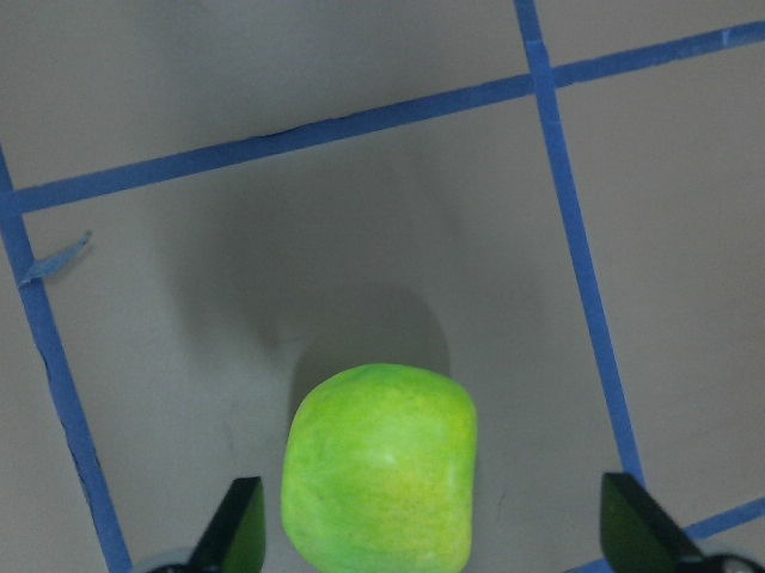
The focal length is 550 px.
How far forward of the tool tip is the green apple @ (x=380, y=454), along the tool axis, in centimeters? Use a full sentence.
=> Counting only the direction the gripper points, the green apple @ (x=380, y=454) is ahead of the jaw tips by 1.7 cm.
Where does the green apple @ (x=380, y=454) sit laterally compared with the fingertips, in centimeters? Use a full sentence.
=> Measured left/right from the fingertips, the green apple @ (x=380, y=454) sits 1.4 cm left.
